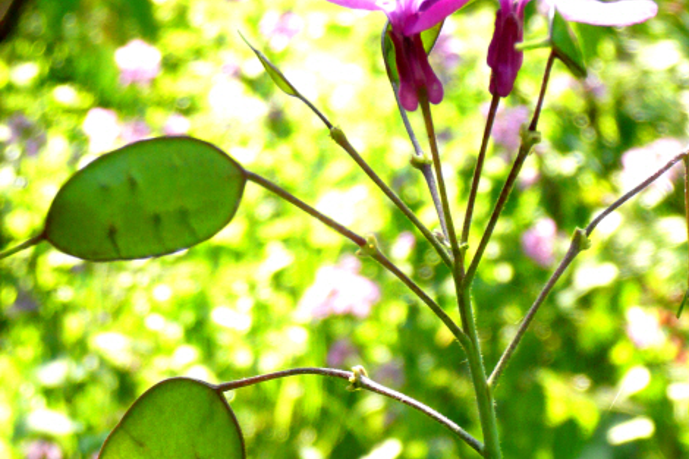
<question>distance from camera to the pink petal at (x=603, y=9)?
A: 23.4 centimetres B: 13.5 centimetres C: 7.8 centimetres D: 40.4 centimetres</question>
<answer>A</answer>
<question>How much length does the thin branch at (x=367, y=386) have?
A: 4.0 centimetres B: 2.1 centimetres</question>
<answer>A</answer>
